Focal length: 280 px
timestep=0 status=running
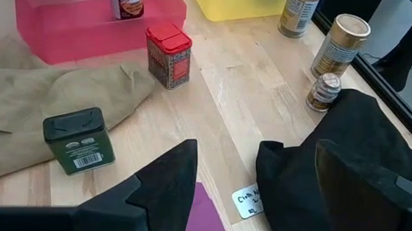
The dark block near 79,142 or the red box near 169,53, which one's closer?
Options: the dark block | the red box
the dark block
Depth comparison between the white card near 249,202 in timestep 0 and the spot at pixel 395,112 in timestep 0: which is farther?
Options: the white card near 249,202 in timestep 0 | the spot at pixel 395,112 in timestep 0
the spot at pixel 395,112 in timestep 0
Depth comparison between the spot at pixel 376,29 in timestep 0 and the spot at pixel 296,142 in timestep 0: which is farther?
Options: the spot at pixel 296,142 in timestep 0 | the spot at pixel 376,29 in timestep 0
the spot at pixel 376,29 in timestep 0
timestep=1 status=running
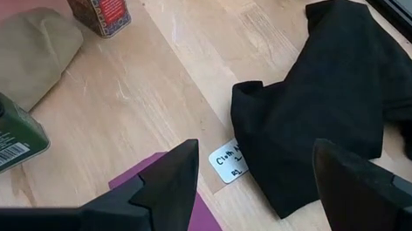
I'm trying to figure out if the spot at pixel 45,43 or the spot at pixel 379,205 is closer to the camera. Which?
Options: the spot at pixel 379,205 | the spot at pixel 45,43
the spot at pixel 379,205
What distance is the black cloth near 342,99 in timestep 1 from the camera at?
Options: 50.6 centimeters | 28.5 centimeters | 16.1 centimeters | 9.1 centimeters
28.5 centimeters
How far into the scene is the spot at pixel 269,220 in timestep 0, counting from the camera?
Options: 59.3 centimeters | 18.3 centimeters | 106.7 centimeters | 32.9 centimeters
32.9 centimeters
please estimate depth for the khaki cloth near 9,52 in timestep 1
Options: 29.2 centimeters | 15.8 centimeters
29.2 centimeters
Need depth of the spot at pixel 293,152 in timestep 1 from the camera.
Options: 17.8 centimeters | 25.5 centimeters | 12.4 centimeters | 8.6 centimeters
25.5 centimeters
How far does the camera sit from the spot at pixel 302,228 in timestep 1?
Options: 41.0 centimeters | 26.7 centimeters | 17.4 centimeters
26.7 centimeters
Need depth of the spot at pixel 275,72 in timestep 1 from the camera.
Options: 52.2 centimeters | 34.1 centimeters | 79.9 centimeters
34.1 centimeters
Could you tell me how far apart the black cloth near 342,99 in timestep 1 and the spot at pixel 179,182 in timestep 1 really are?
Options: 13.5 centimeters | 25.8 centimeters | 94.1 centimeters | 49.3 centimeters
25.8 centimeters
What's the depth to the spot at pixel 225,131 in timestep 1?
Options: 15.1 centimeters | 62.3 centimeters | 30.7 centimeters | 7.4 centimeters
30.7 centimeters
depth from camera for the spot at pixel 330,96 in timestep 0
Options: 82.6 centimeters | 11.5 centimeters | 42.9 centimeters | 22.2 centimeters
42.9 centimeters
